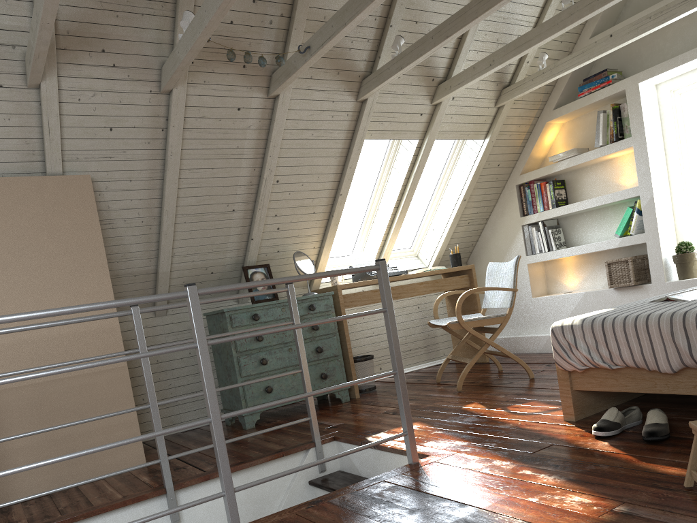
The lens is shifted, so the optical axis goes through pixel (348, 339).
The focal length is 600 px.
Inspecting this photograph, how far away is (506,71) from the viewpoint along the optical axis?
13.5ft

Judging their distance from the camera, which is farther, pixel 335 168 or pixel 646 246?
pixel 646 246

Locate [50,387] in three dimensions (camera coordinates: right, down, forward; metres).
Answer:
(-1.46, 0.24, 2.94)

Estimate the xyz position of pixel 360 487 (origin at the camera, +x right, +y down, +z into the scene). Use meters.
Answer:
(0.04, 0.55, 2.21)

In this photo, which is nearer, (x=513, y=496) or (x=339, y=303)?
(x=513, y=496)

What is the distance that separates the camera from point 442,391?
12.9 feet

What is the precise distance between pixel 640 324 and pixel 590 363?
28 centimetres

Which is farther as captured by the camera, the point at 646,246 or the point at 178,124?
the point at 646,246

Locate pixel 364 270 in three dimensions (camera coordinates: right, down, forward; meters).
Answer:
(0.06, -0.26, 2.30)

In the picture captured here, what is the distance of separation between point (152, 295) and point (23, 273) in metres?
1.41

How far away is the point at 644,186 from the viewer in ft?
13.2

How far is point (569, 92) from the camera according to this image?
447cm

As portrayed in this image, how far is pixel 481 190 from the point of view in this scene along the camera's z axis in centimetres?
489

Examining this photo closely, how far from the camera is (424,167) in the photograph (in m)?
4.30

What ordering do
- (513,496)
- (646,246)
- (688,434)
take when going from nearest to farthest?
(513,496), (688,434), (646,246)

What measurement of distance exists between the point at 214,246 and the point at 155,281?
438 mm

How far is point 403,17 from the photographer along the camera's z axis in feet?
11.2

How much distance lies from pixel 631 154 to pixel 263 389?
3073mm

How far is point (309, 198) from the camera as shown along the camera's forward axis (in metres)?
4.02

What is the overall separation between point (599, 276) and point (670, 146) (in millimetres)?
1043

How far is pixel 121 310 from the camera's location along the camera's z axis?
12.7 ft

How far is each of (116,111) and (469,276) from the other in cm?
292

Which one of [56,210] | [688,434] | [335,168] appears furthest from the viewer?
[335,168]
